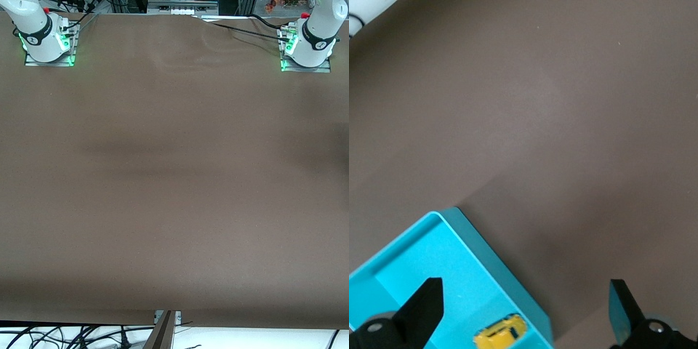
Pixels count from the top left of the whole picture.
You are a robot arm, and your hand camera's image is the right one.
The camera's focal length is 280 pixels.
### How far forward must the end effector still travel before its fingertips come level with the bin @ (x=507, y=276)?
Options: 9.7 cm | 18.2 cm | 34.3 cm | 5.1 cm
34.3 cm

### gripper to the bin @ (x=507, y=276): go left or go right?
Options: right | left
left

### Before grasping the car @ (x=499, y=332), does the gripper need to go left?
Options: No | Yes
Yes

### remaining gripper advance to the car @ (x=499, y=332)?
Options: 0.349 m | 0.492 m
0.349 m

